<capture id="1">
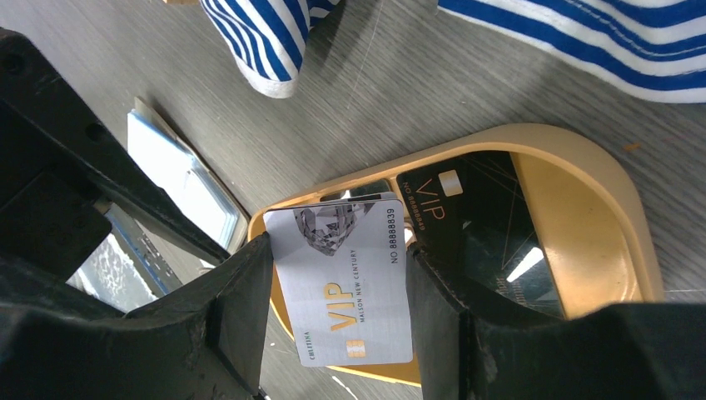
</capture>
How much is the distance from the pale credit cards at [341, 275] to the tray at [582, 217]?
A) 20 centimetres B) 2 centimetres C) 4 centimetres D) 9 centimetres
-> D)
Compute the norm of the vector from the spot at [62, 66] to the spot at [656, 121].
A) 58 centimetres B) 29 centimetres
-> A)
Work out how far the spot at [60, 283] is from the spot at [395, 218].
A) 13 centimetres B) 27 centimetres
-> A)
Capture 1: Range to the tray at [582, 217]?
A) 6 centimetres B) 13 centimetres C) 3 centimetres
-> B)
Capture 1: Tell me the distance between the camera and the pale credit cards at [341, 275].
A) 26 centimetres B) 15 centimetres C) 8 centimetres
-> B)
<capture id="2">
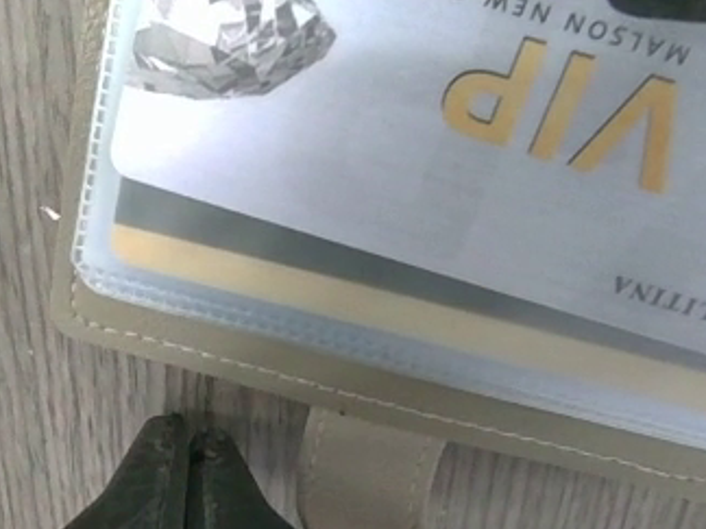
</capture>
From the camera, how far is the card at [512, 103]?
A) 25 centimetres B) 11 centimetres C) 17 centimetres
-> B)
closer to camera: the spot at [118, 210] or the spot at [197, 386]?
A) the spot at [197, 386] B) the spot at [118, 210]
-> B)
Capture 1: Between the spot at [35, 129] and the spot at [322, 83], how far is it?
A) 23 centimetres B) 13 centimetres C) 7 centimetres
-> B)
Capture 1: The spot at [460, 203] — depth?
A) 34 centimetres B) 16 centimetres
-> B)
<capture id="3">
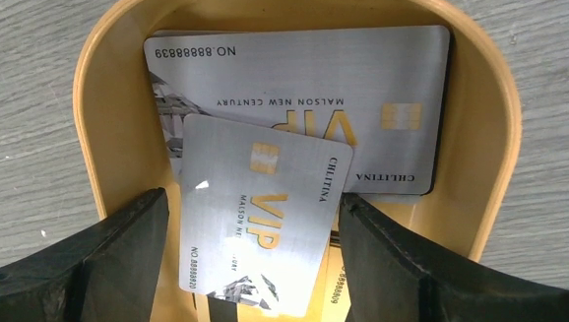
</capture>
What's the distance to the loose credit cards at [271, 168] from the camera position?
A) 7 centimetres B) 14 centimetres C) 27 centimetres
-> B)
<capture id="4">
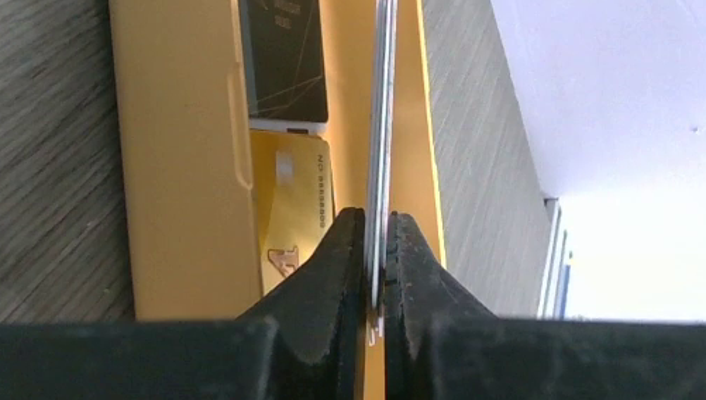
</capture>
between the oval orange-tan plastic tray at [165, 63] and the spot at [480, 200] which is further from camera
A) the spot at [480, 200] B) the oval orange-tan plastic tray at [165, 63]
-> A)
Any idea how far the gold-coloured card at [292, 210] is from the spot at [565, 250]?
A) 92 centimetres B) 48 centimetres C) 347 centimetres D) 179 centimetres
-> B)
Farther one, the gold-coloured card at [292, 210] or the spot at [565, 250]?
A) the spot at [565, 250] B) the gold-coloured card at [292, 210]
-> A)
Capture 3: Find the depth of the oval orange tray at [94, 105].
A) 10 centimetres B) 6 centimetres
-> A)
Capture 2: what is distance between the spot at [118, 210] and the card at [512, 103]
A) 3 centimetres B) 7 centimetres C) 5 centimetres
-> C)
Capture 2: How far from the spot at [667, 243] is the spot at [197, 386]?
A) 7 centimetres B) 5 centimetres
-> A)
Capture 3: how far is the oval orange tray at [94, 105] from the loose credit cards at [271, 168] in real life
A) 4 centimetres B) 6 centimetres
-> B)
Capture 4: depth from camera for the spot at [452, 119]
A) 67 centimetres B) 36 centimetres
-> B)
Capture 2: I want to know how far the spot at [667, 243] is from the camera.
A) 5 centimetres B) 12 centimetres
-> B)
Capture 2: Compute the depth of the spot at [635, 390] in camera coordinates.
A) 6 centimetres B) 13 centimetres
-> B)
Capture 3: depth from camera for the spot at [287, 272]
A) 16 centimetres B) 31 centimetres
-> A)
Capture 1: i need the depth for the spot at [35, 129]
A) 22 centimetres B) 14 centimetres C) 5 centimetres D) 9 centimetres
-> B)
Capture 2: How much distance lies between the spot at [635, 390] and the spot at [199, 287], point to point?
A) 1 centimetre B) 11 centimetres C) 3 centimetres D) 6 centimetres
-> D)
